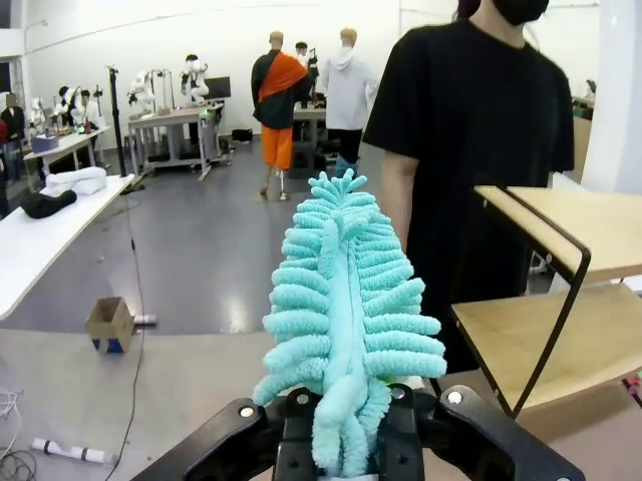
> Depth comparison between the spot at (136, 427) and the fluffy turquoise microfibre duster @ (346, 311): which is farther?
the spot at (136, 427)
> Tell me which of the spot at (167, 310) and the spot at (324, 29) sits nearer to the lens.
the spot at (167, 310)
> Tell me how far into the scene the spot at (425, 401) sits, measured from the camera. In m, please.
approximately 0.10 metres
